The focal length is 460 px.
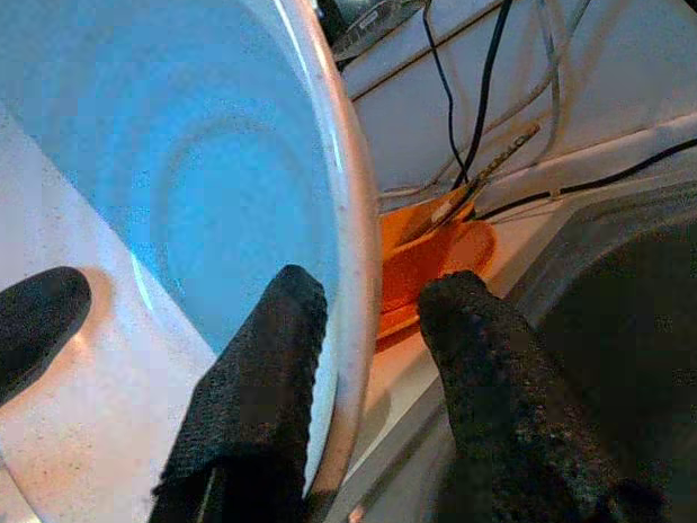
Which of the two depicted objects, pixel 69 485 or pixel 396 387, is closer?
pixel 69 485

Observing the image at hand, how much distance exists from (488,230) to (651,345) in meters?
0.16

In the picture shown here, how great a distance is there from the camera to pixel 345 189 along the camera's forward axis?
63 mm

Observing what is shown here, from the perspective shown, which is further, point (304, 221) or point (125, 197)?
point (125, 197)

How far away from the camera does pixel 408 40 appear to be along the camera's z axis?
48.6 centimetres

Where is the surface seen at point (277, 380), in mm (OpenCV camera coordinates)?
(-10, 17, 66)

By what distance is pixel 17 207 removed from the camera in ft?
0.55

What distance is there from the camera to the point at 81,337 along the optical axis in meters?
0.17

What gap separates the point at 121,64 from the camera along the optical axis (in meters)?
0.14

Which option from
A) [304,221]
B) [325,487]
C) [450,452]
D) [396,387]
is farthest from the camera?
[396,387]

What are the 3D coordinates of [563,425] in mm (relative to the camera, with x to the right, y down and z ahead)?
(29, 22, 61)

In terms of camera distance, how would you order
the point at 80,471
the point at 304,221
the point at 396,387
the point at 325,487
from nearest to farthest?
the point at 325,487
the point at 304,221
the point at 80,471
the point at 396,387

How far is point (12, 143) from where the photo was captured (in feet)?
0.52

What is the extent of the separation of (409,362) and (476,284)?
0.23 m

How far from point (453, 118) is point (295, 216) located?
1.373ft

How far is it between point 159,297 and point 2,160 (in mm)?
73

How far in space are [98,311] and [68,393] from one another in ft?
0.10

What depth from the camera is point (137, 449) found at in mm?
152

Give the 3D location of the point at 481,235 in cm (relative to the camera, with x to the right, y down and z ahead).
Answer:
(12.1, -2.4, 41.2)

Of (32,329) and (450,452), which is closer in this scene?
(32,329)

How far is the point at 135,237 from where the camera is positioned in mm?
168

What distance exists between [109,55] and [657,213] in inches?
14.34

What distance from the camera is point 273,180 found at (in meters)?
0.13
